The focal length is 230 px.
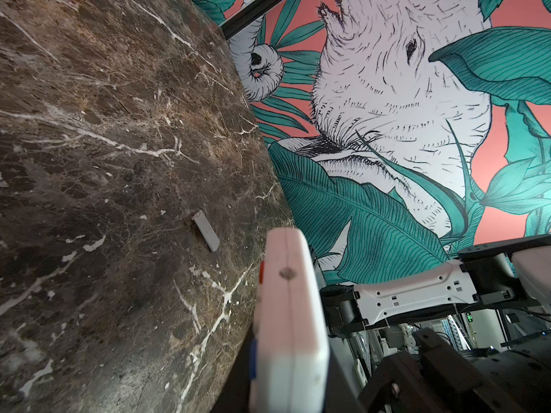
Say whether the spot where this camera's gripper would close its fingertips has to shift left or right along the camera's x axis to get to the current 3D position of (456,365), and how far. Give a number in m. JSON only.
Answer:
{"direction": "right", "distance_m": 0.103}

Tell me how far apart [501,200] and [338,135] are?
480 millimetres

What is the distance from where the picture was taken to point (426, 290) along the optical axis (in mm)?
408

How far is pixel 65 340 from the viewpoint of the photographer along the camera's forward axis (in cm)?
18.5

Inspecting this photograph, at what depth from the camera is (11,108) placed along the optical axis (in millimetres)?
197

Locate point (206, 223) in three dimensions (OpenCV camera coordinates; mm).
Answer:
(-104, 24, 355)

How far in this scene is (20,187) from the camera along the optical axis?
0.19 metres

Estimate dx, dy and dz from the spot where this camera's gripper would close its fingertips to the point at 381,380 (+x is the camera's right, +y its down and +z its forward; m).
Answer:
(0.069, 0.063, 0.063)

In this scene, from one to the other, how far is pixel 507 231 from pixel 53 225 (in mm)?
937

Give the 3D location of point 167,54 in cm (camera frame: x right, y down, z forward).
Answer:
(-19.2, -25.5, 41.4)

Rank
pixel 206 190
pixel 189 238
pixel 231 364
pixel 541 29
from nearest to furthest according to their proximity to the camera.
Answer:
1. pixel 231 364
2. pixel 189 238
3. pixel 206 190
4. pixel 541 29

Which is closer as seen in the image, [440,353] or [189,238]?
[440,353]

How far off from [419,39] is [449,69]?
0.11 m

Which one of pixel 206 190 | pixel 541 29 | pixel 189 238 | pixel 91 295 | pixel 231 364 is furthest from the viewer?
pixel 541 29

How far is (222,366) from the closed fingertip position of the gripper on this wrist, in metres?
0.27

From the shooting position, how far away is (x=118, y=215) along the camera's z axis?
0.819 feet

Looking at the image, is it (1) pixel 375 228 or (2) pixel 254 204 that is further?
(1) pixel 375 228

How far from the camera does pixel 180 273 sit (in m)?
0.30

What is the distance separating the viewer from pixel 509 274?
1.187 feet

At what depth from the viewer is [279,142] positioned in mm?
786

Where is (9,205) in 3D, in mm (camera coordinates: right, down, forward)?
(-198, -1, 180)

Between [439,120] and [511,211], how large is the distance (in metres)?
0.30

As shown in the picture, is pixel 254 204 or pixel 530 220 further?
pixel 530 220

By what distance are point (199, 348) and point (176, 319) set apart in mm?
48

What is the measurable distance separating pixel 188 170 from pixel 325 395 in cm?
35.5

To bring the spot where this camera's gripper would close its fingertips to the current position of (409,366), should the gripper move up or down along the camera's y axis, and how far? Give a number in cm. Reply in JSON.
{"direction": "down", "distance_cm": 5.2}

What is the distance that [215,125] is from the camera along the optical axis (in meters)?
0.48
